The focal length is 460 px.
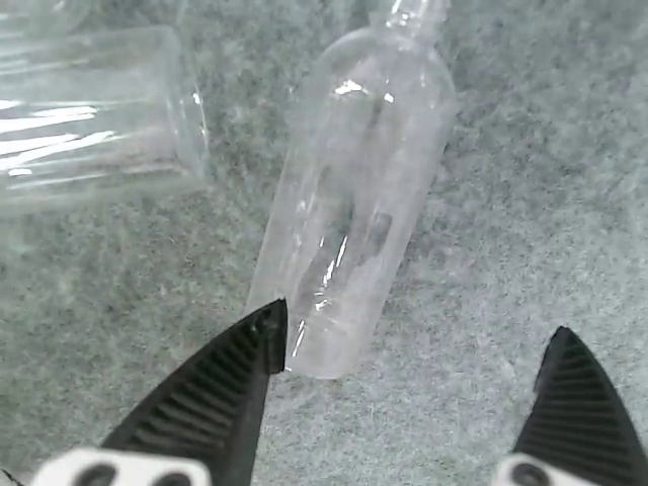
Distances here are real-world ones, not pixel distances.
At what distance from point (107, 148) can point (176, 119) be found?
0.023 m

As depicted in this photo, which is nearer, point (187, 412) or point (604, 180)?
point (187, 412)

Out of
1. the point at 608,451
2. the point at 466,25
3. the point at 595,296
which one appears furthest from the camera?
the point at 595,296

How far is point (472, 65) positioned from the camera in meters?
0.149

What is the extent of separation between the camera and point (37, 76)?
0.443ft

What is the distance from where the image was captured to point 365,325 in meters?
0.178

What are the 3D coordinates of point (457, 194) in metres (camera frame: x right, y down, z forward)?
(0.044, -0.018, 0.163)

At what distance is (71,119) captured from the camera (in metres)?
0.140

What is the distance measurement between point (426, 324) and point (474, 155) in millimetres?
67

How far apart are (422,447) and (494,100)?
0.146 metres

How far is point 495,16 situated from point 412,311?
0.105m

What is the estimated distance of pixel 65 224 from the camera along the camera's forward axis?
0.495ft

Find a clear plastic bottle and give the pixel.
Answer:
(354,203)

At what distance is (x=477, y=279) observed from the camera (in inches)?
6.94

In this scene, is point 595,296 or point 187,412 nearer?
point 187,412

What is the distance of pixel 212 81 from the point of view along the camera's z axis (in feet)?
0.464

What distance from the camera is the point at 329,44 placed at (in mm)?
141

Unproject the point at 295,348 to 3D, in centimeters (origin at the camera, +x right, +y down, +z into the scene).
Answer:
(-1.5, 4.1, 17.7)
